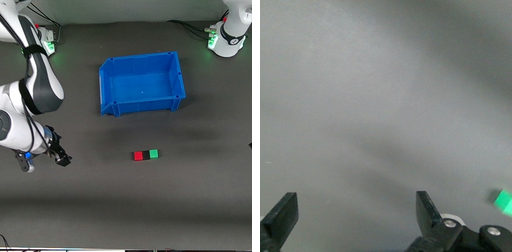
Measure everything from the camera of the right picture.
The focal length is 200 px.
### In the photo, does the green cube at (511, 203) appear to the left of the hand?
No

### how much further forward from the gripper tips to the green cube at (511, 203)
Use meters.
0.261 meters in the pointing direction.

